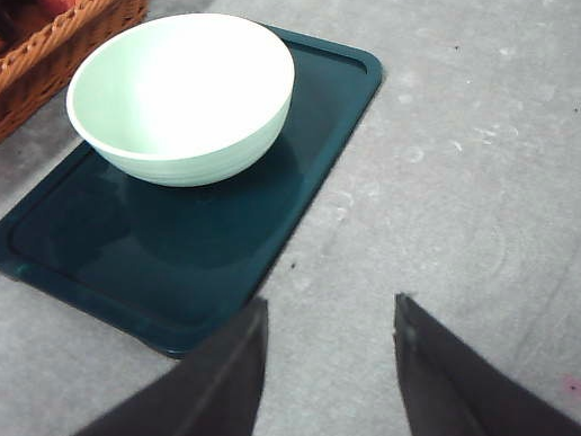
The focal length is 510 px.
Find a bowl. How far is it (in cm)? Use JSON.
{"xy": [178, 100], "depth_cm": 34.8}
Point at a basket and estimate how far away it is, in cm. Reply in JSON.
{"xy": [23, 78], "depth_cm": 34.6}
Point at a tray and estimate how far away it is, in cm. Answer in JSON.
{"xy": [160, 261], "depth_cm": 29.6}
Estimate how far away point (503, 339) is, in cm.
26.9
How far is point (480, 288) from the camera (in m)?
0.287
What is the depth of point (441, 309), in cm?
28.0
